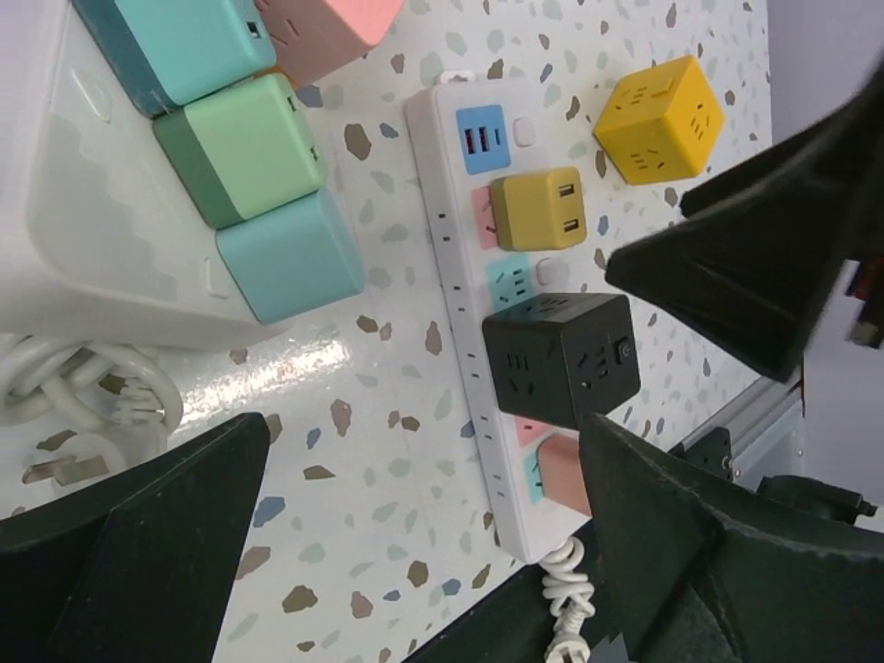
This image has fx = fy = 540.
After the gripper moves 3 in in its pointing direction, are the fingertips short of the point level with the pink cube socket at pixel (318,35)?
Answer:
yes
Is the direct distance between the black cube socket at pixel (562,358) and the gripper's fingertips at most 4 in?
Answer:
no
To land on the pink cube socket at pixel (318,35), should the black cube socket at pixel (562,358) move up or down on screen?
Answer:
up
